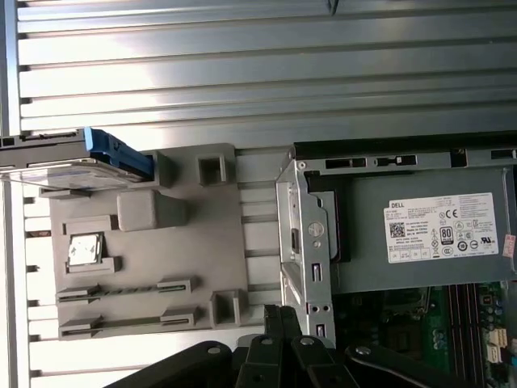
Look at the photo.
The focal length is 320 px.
the small silvery chip width:
4 centimetres
